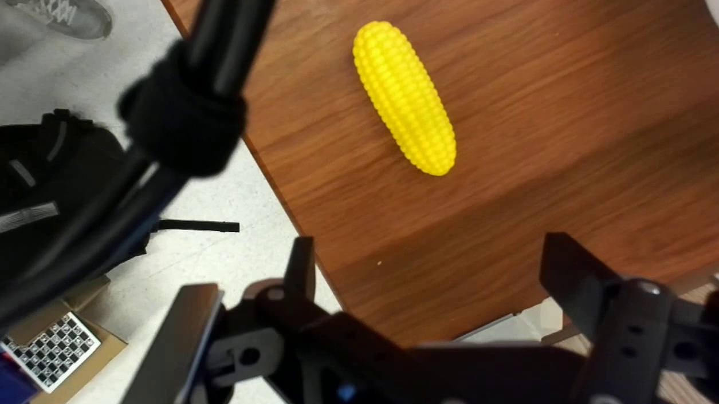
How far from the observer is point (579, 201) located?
0.272 m

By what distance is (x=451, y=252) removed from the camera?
0.283 metres

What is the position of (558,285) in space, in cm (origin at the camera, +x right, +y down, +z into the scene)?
(7.1, 3.0, 15.0)

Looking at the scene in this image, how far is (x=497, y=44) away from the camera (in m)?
0.247

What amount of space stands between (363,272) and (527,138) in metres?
0.136

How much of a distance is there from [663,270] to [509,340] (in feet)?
0.366

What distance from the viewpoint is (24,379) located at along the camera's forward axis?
98.0cm

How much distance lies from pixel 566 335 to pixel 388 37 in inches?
8.99

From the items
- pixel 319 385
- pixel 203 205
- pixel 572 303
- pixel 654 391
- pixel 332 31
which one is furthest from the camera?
pixel 203 205

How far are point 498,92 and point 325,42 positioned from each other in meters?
0.108

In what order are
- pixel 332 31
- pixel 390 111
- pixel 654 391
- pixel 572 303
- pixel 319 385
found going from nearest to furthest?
pixel 654 391 < pixel 319 385 < pixel 572 303 < pixel 390 111 < pixel 332 31

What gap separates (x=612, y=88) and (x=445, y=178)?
0.111 metres

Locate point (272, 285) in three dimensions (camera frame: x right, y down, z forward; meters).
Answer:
(-0.025, 0.024, 0.120)

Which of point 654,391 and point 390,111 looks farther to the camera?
point 390,111

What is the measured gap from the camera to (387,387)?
77 mm

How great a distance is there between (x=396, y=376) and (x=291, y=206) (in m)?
0.205

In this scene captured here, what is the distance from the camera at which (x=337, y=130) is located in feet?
0.857

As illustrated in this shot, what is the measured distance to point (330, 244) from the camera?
0.925 ft

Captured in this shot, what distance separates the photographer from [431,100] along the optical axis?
0.221 meters

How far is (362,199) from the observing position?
27.3 cm

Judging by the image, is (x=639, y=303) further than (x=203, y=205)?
No

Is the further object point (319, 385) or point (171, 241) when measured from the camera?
point (171, 241)

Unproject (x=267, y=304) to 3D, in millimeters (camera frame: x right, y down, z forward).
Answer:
(-24, 27, 110)
